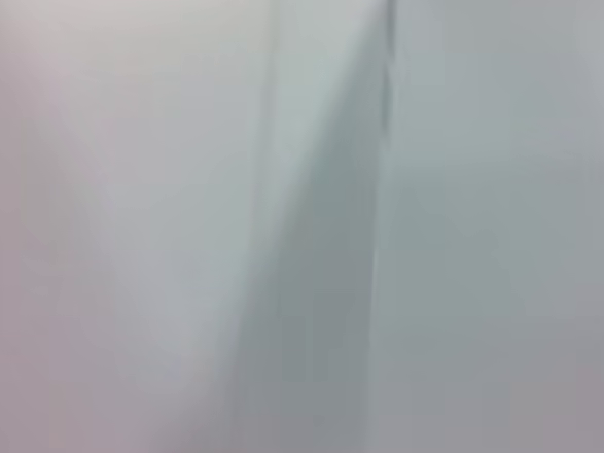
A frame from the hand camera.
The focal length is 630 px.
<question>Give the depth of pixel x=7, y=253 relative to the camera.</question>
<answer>453 millimeters</answer>
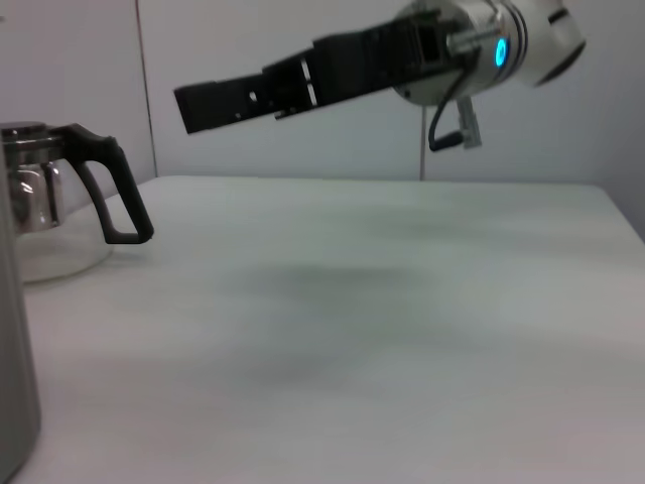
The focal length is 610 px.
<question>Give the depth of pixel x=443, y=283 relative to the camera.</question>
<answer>468 millimeters</answer>
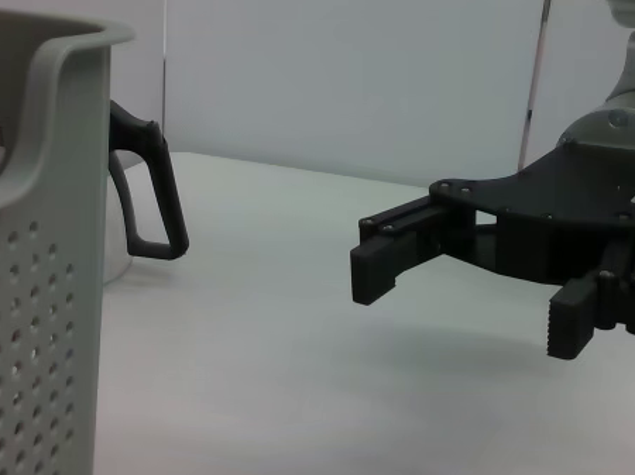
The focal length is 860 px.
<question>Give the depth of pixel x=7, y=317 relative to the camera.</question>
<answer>243 millimeters</answer>
